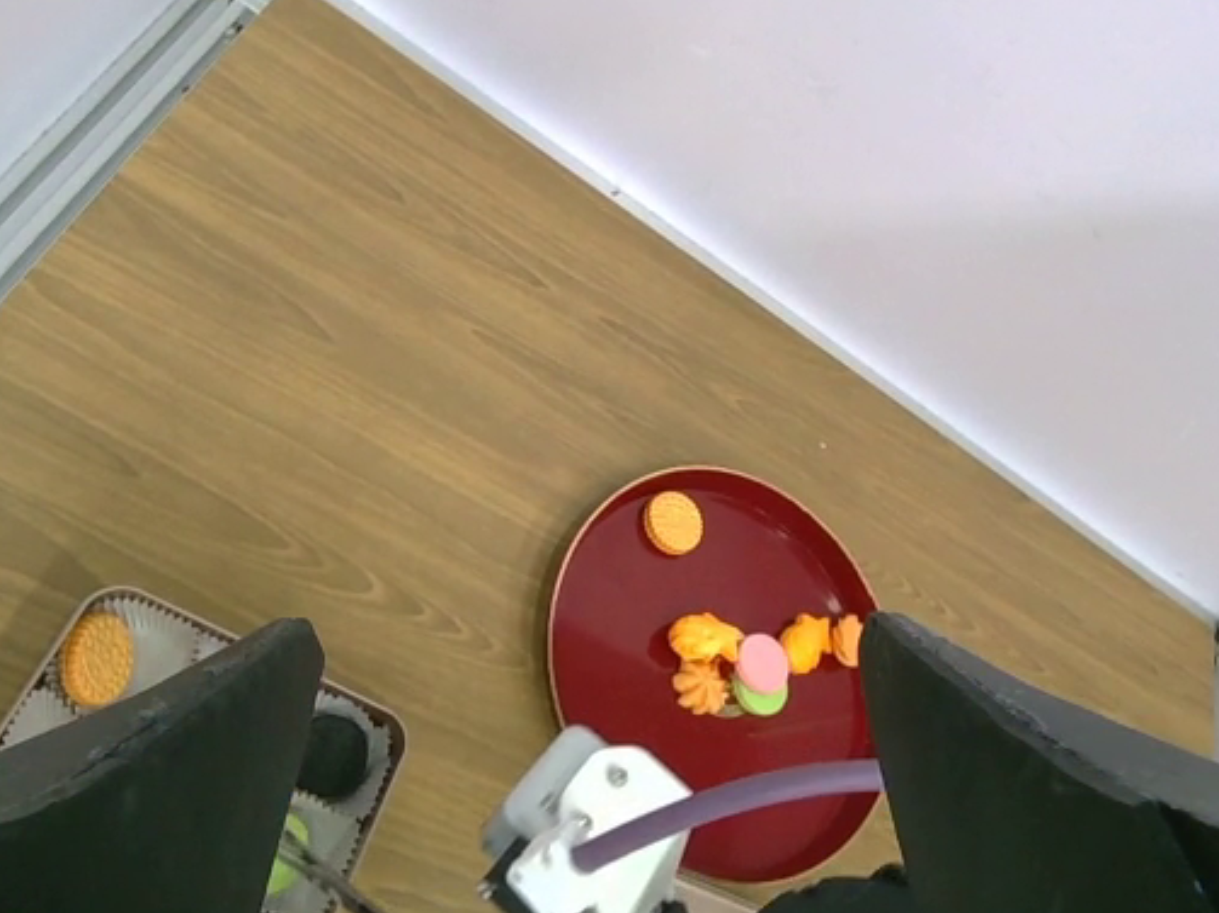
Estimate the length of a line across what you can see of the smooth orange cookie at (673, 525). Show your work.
True span: about 4.8 cm
Opposite edges: (673, 492), (673, 555)
Span in pixels = 555 - 492 = 63 px
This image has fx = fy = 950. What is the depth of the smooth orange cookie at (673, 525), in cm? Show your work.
Distance = focal length * true span / span in pixels = 950 * 4.8 / 63 = 72.4 cm
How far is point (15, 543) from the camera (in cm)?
50.8
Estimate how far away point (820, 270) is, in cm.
82.1
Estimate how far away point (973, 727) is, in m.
0.105
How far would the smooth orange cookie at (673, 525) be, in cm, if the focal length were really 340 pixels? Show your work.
Distance = focal length * true span / span in pixels = 340 * 4.8 / 63 = 25.9 cm
